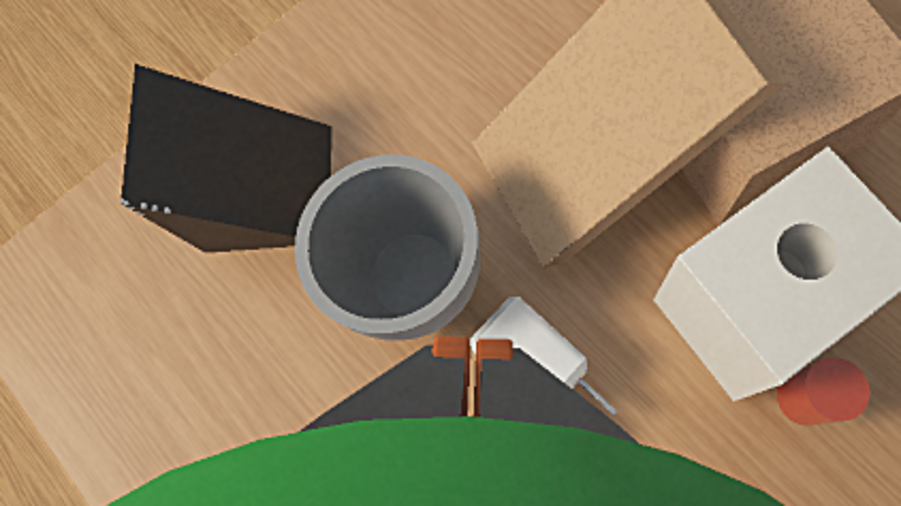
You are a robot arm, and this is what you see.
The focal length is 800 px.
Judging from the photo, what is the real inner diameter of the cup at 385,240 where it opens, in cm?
5.7 centimeters

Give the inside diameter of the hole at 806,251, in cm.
1.9 centimeters

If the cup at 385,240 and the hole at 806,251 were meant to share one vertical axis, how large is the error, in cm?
14.3 centimeters

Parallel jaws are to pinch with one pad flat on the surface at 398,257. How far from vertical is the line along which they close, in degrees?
0°

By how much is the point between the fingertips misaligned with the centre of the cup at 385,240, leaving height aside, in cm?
8.1 centimeters

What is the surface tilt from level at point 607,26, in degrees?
44°

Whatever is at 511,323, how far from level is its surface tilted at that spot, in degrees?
1°

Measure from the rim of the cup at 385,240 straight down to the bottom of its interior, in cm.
5.6 centimeters

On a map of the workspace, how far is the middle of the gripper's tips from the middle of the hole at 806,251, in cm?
10.6 centimeters

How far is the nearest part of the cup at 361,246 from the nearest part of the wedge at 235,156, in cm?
1.7 centimeters

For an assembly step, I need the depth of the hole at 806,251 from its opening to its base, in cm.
3.6 centimeters

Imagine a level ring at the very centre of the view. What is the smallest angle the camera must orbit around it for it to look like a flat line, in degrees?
74°

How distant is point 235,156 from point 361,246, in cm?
6.3 centimeters

